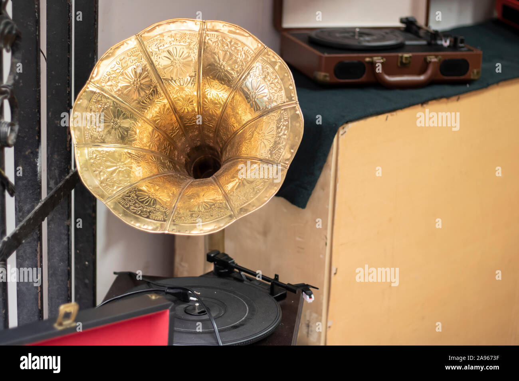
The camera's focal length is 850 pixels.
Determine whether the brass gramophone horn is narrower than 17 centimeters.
No.
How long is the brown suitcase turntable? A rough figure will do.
I make the brown suitcase turntable about 41 centimeters.
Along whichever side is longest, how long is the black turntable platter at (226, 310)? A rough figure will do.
It measures roughly 24 centimeters.
